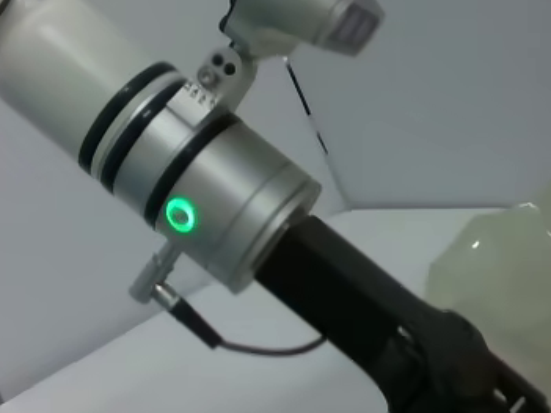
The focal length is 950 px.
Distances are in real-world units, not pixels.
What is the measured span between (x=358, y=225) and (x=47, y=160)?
30.8cm

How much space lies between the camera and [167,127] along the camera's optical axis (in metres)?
0.377

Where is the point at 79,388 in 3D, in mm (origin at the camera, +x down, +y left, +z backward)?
(154, 166, -818)

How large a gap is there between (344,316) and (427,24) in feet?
1.484

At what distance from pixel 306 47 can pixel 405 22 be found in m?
0.175

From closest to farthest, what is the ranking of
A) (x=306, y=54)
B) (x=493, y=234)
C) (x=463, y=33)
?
(x=493, y=234) < (x=463, y=33) < (x=306, y=54)

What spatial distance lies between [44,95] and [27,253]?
52.6cm

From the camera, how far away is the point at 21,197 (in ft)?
2.889

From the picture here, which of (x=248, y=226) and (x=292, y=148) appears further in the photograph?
(x=292, y=148)

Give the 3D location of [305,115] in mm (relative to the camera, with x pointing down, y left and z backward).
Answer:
(-98, -32, -1016)

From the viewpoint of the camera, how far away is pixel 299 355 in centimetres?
68.1

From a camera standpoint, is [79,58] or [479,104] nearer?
[79,58]

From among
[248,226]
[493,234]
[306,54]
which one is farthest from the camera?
[306,54]

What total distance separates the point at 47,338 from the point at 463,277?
1.542ft

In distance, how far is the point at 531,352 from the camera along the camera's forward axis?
47.1 centimetres

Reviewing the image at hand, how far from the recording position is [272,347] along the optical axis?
2.354ft

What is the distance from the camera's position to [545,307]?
561 millimetres

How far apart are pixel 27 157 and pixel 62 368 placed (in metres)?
0.199

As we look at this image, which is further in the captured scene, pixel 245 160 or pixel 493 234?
pixel 493 234

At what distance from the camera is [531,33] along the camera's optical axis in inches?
26.74

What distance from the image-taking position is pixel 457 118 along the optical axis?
79.8 centimetres

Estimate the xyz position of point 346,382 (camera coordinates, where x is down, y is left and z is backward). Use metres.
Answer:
(0.110, -0.044, -0.603)

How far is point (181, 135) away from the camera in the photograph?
376mm
